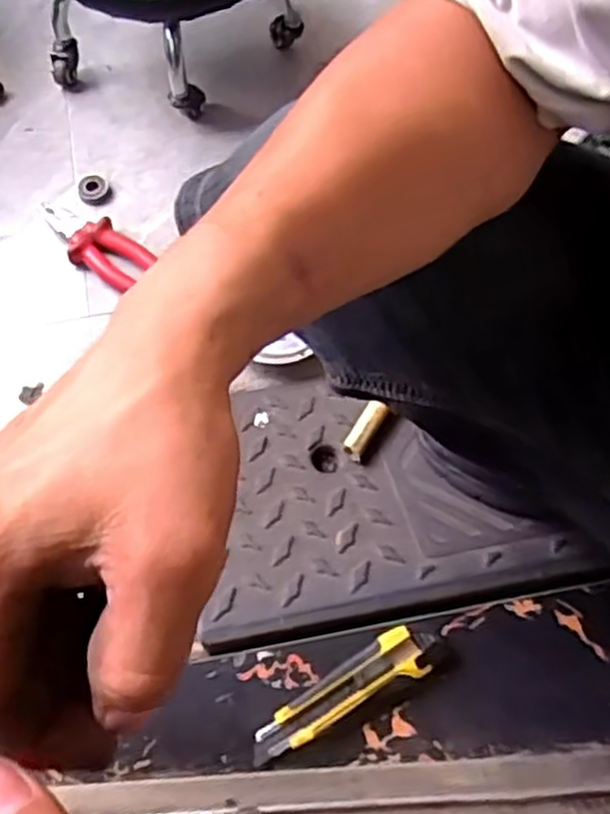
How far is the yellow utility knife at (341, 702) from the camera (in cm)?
58.3
